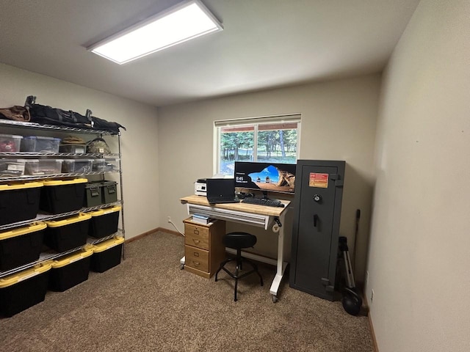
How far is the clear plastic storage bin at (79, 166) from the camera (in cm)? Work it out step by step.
Endpoints: (61, 166), (92, 165)
Real size: about 38.5 cm
Size in pixels = sqrt((92 - 61)^2 + (166 - 165)^2) = 31 px
Focal length: about 180 px
Distance = focal length * real size / size in pixels = 180 * 38.5 / 31 = 223.5 cm
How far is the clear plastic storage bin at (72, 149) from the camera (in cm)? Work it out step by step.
Endpoints: (59, 149), (86, 149)
Real size: about 32.5 cm
Size in pixels = 86 - 59 = 27 px
Distance = focal length * real size / size in pixels = 180 * 32.5 / 27 = 216.7 cm
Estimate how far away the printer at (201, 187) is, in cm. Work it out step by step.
Endpoints: (200, 178), (200, 195)
Real size: about 25.5 cm
Size in pixels = 195 - 178 = 17 px
Distance = focal length * real size / size in pixels = 180 * 25.5 / 17 = 270.0 cm
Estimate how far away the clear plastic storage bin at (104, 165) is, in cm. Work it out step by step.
Endpoints: (92, 164), (119, 164)
Real size: about 36.7 cm
Size in pixels = 119 - 92 = 27 px
Distance = focal length * real size / size in pixels = 180 * 36.7 / 27 = 244.7 cm
